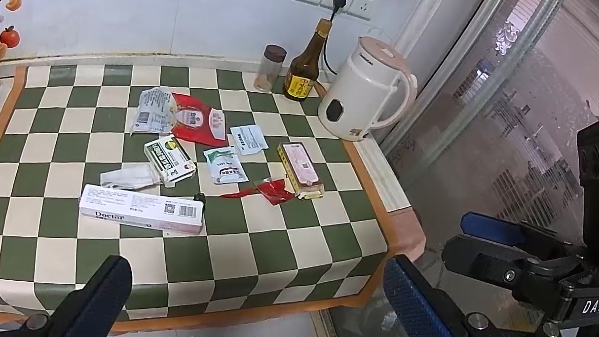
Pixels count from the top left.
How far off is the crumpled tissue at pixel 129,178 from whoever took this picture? Roughly 51.9 centimeters
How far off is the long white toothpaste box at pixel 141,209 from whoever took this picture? Roughly 46.7 centimeters
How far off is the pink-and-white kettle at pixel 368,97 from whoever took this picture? Roughly 66.0 centimeters
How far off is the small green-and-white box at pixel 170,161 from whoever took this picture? Roughly 56.9 centimeters
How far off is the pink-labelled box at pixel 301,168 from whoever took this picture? Roughly 63.9 centimeters
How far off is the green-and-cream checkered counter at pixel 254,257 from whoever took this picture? Roughly 50.1 centimeters
